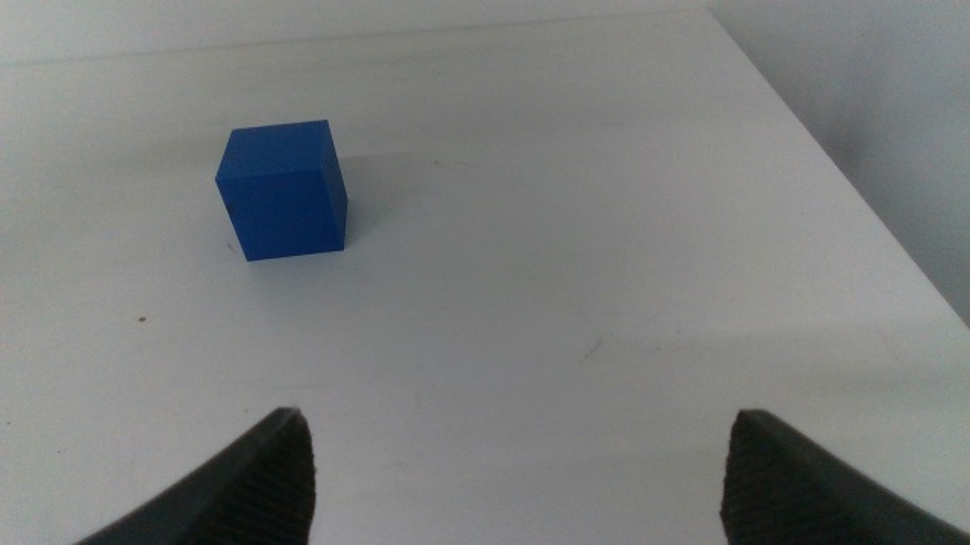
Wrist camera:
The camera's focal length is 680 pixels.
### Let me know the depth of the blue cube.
Around 34.1 centimeters

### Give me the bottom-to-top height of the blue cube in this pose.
Around 5.2 centimeters

